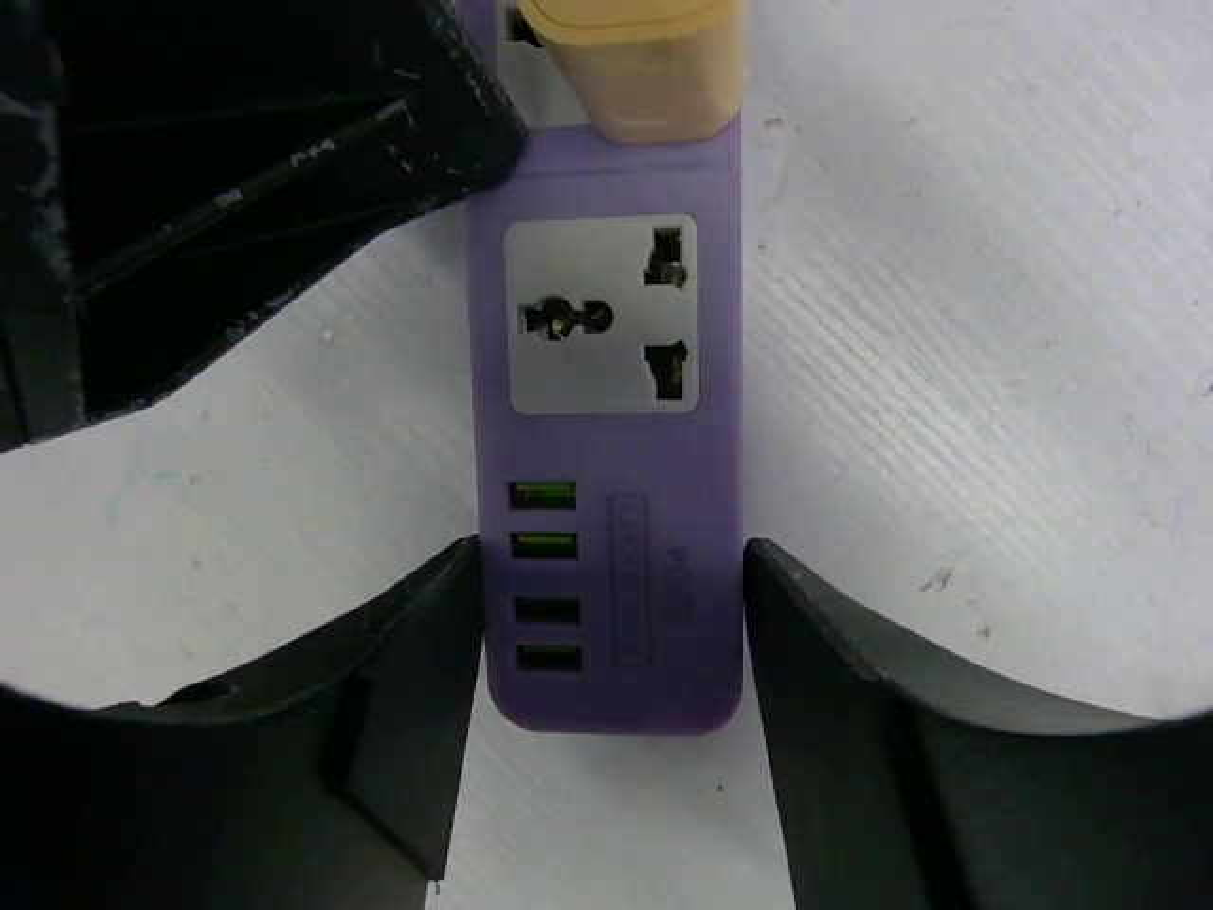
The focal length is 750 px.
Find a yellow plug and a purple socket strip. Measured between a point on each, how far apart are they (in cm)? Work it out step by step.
Yellow plug: at (654, 67), depth ~ 9.3 cm
Purple socket strip: at (633, 653), depth ~ 13.7 cm
Gap across the image ~ 8.5 cm
Depth gap = 13.7 - 9.3 = 4.4 cm
Distance = sqrt(gap across the image**2 + depth gap**2) = sqrt(8.5**2 + 4.4**2) = 9.6 cm
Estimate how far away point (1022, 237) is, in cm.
14.7
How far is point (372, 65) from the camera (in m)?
0.08
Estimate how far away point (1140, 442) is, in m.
0.15
